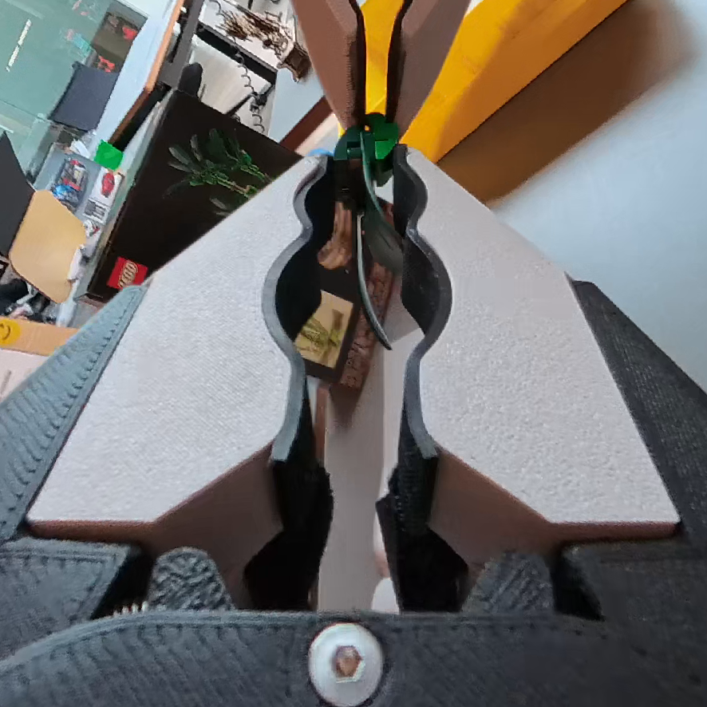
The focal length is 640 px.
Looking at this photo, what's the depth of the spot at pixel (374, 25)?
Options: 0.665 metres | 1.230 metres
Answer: 0.665 metres
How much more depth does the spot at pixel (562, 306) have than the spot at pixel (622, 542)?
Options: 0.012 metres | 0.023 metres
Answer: 0.023 metres
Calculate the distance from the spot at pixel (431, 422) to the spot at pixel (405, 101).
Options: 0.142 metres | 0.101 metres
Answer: 0.101 metres
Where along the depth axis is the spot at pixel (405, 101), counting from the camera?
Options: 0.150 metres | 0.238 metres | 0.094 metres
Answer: 0.150 metres
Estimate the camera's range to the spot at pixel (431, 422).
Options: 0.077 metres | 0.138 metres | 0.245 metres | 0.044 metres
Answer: 0.077 metres
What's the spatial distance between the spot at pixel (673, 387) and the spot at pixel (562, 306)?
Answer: 0.018 metres
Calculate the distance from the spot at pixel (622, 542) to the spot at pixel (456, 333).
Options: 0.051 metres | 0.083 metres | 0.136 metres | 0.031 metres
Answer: 0.031 metres
